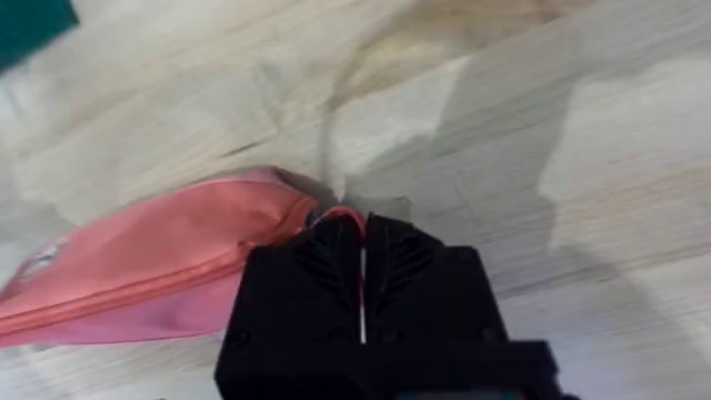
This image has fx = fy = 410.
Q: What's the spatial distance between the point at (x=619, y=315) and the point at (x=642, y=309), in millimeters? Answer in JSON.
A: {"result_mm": 12}
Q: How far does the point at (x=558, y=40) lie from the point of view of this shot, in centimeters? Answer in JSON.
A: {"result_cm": 20.2}
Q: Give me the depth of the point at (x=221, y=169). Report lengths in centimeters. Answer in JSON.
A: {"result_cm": 26.2}
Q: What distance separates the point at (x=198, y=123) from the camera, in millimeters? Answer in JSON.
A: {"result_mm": 258}
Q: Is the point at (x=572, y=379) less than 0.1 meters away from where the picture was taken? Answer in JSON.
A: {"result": false}
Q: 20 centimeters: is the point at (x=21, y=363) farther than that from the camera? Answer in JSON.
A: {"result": true}
